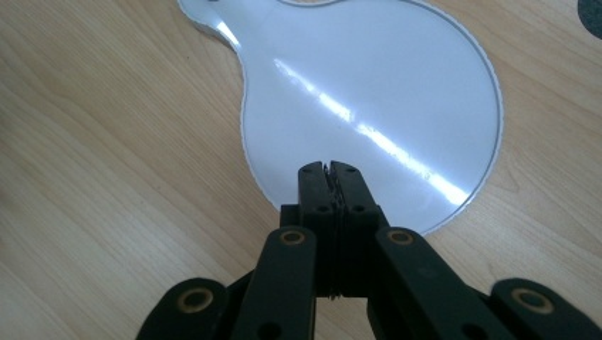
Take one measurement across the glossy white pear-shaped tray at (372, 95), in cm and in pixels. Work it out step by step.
Actual size: about 16.9 cm
Opposite edges: (242, 116), (501, 116)
Apparent size = 501 - 242 = 259 px
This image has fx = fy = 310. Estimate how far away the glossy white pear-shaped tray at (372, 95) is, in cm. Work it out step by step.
Distance from the camera = focal length * actual size / apparent size = 310 * 16.9 / 259 = 20.2 cm
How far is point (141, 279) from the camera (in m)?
0.234
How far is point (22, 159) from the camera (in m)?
0.252
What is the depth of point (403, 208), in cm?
19.8
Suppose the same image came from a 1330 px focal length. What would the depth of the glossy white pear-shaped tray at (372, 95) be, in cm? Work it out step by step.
Distance from the camera = focal length * actual size / apparent size = 1330 * 16.9 / 259 = 86.8 cm
